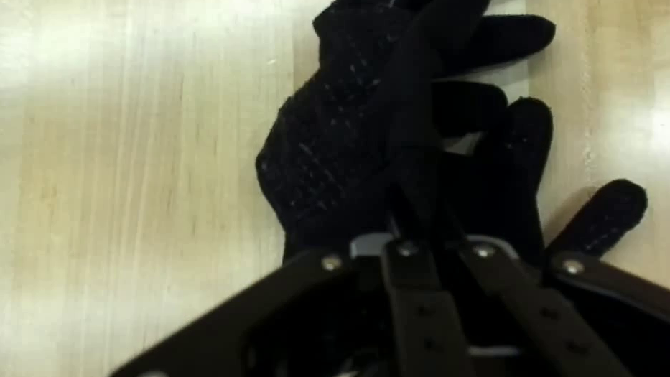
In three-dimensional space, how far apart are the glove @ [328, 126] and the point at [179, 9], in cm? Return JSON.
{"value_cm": 11.6}
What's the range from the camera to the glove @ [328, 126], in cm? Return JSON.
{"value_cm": 18.7}
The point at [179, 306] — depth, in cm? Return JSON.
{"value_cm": 24.4}
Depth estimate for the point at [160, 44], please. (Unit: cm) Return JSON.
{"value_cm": 24.9}
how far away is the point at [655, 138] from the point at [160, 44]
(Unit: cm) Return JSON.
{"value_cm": 22.9}
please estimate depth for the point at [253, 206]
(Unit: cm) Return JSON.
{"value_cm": 24.2}
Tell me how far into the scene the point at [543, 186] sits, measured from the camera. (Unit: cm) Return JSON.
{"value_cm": 23.4}
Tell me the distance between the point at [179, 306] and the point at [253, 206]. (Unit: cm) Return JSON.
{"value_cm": 5.7}
